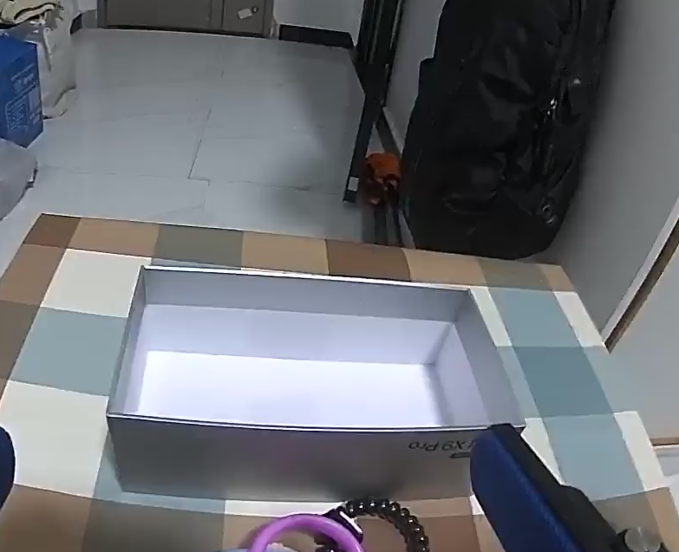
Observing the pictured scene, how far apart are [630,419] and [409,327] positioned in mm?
179

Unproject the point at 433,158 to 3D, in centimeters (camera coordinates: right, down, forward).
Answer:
(11.5, -14.0, 62.7)

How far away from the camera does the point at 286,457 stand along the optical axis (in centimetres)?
21.3

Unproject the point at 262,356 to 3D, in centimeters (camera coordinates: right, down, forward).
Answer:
(-4.4, 4.7, 30.5)

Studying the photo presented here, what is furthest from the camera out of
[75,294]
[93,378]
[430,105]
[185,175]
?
[185,175]

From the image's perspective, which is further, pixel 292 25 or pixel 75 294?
pixel 292 25

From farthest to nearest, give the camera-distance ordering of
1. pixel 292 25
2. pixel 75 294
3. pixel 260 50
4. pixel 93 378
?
pixel 292 25
pixel 260 50
pixel 75 294
pixel 93 378

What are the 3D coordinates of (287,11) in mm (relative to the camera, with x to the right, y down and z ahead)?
(-204, -1248, 2302)

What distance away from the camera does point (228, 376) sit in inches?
11.48

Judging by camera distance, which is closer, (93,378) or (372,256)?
(93,378)

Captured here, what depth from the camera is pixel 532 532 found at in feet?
0.269

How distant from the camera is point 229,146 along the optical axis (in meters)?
1.423

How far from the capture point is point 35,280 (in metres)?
0.315

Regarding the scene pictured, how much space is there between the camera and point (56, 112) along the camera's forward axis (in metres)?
1.398

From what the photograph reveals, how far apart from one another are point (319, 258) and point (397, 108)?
116.3cm

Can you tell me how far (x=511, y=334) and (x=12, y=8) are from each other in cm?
139.0

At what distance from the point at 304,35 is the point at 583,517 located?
2.600 metres

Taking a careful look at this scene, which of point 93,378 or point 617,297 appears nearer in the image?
point 93,378

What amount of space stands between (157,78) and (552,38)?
1.628 meters

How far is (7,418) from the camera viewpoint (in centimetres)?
23.2

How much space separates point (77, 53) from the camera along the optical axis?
1.877 metres

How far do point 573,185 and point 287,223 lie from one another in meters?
0.724

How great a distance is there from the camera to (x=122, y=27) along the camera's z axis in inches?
88.32
